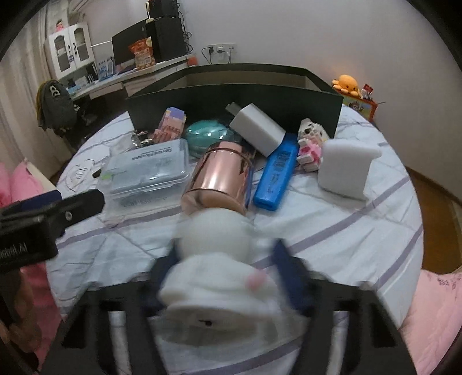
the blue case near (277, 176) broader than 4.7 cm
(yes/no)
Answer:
no
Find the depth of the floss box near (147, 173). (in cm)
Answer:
Roughly 13.4 cm.
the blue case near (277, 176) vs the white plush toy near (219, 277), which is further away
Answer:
I think the blue case.
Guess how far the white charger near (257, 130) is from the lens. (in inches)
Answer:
It's 6.3 in away.
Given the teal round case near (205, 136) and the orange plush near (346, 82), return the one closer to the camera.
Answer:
the teal round case
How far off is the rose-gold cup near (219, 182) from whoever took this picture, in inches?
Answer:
It's roughly 4.4 in from the lens.
